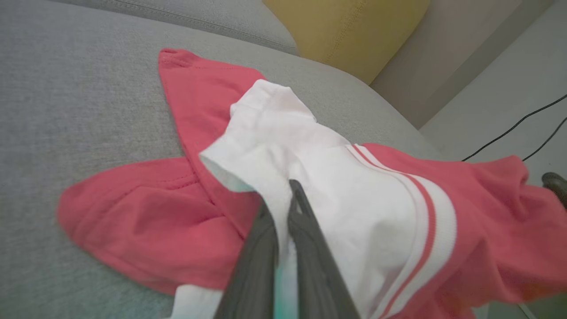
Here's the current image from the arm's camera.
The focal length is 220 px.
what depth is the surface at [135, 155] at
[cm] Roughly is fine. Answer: 12 cm
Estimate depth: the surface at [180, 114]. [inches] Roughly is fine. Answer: 6 in
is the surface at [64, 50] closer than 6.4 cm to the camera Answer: no
